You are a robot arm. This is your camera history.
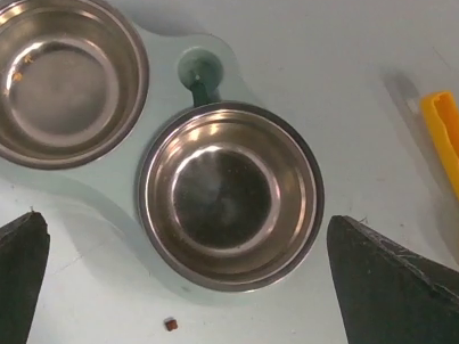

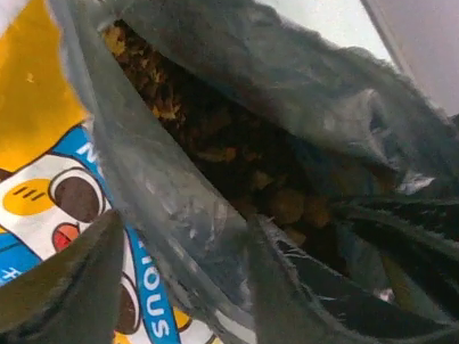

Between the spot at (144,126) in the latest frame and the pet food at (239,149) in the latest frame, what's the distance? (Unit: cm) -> approximately 13.3 cm
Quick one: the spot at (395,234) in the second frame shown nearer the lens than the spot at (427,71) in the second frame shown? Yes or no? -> yes
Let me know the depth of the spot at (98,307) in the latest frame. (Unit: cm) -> approximately 8.1 cm
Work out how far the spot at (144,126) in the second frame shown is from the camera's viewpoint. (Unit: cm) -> approximately 15.0 cm
